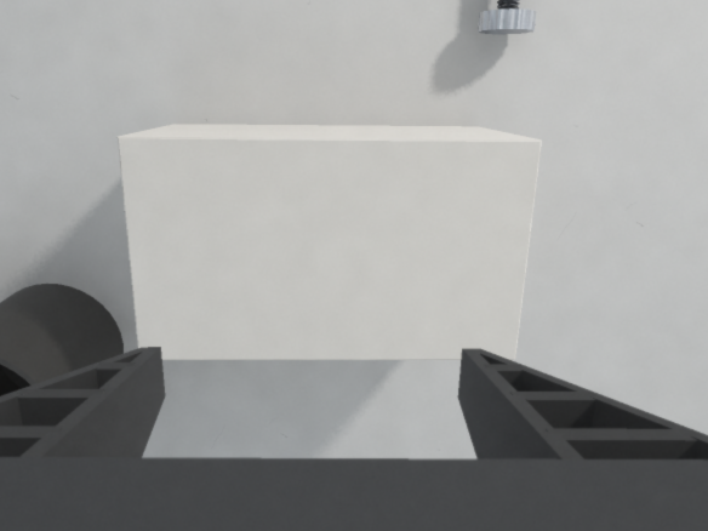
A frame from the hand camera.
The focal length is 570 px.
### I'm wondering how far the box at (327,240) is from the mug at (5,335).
about 17.1 centimeters

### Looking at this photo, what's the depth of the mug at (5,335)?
about 27.3 centimeters

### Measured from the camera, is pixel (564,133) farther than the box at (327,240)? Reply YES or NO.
YES

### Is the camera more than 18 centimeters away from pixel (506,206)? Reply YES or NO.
YES

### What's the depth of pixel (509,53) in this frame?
about 32.3 centimeters

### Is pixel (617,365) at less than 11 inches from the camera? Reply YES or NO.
NO

